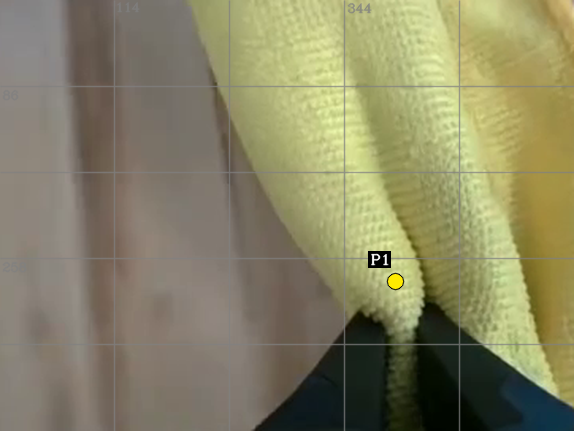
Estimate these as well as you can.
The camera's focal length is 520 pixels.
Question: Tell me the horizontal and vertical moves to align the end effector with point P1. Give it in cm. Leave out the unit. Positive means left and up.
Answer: 0.2, 1.6

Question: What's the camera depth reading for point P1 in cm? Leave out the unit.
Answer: 9.4

